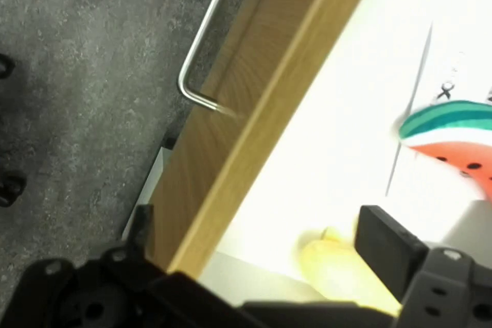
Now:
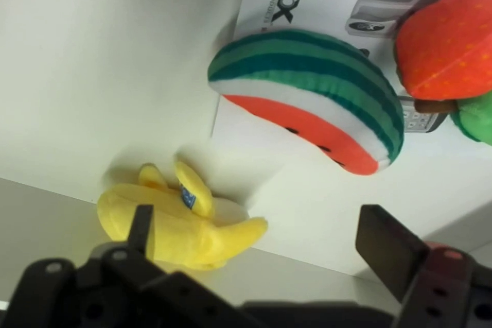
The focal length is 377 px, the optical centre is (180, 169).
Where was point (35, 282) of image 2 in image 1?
on the gripper
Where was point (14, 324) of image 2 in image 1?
on the gripper
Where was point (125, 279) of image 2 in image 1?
on the gripper
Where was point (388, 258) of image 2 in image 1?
on the gripper
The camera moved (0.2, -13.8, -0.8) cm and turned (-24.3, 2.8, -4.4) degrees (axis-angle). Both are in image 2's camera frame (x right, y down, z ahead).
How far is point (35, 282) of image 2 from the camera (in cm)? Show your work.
Same point in image 1: it moves with the camera, so can't triangulate
Depth ~ 10.2 cm
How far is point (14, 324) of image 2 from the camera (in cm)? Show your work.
Same point in image 1: it moves with the camera, so can't triangulate
Depth ~ 8.7 cm
